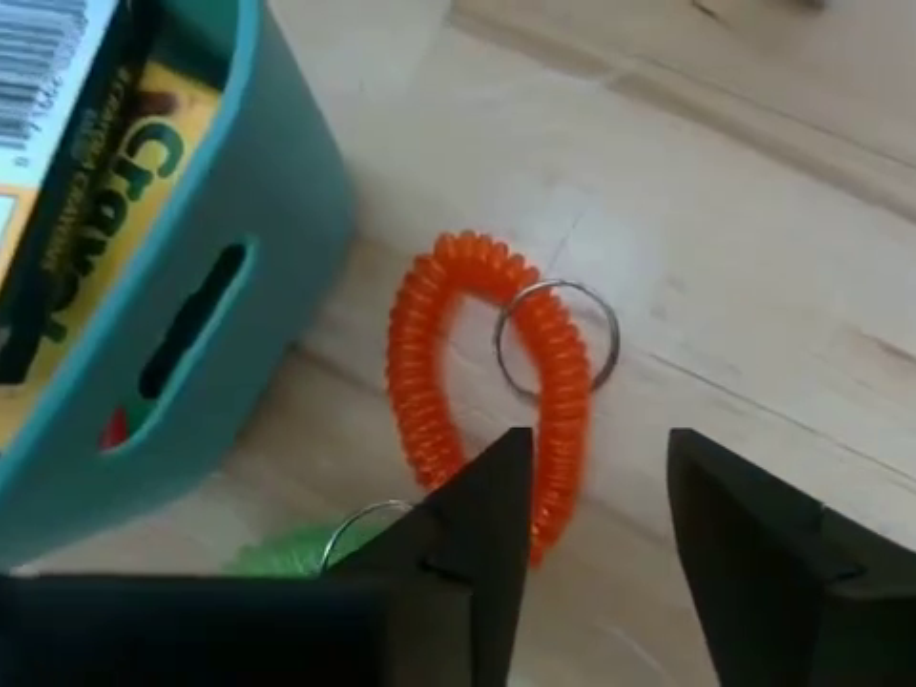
Forward distance along the gripper's axis, fingertips to the yellow-and-green crayon box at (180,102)? Round it.

2 centimetres.

so is the red coil left of the tool tip or what
Write 1 for yes and 0 for no.

1

Relative to the hand, does the yellow-and-green crayon box fall on the left or right?

Left.

In the camera on the hand, the red coil is how much up or down from the gripper center line? Round it.

Up by 3 centimetres.

